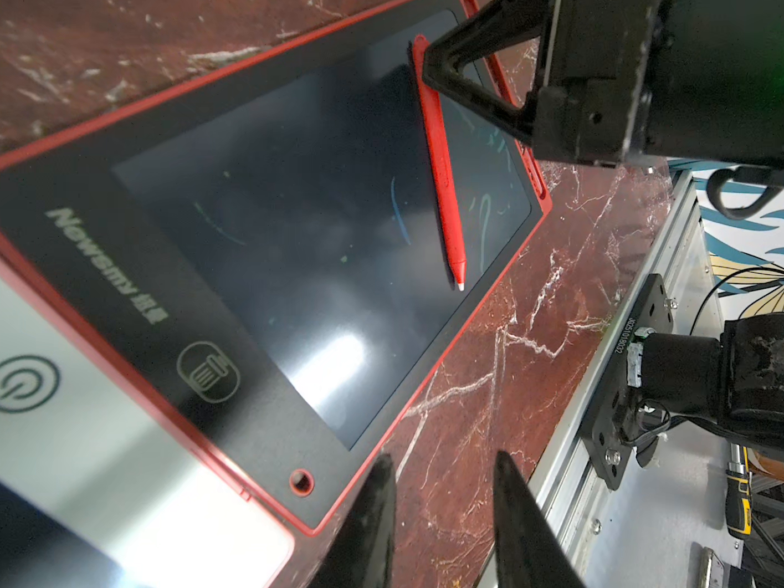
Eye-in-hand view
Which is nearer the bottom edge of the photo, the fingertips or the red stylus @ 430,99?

the fingertips

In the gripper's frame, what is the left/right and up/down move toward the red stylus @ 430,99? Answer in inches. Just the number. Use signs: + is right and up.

(-0.2, 2.8)

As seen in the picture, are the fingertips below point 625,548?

no

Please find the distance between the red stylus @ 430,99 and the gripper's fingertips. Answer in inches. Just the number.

6.0

